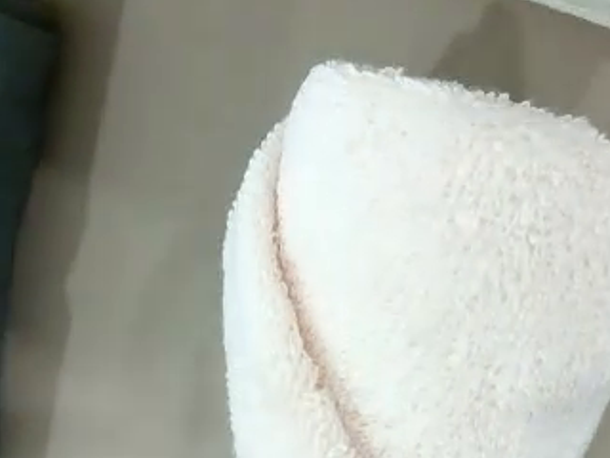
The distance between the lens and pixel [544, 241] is nine centimetres.
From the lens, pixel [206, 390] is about twenty-two centimetres away.
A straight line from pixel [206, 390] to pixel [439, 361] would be fifteen centimetres long.
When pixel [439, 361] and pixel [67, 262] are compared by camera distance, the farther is pixel [67, 262].
